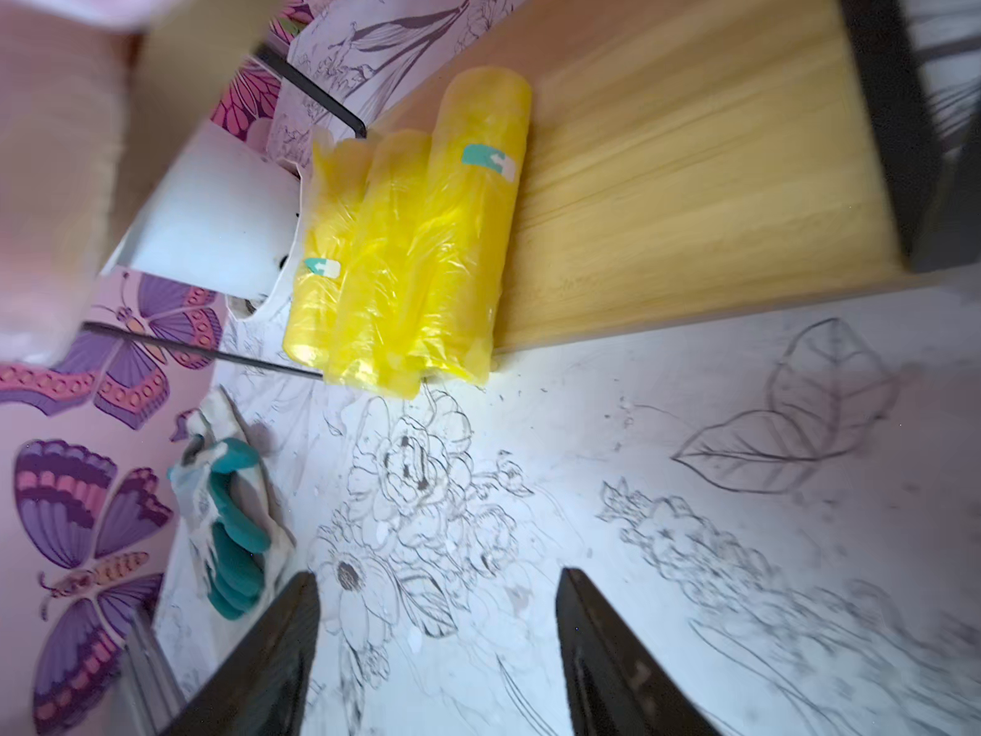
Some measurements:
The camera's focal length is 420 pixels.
TCP vertical move in camera frame for the outermost yellow roll at (481, 129) - Up
the outermost yellow roll at (481, 129) lateral position vs fingertips - 19 mm right
the outermost yellow roll at (481, 129) camera range - 195 mm
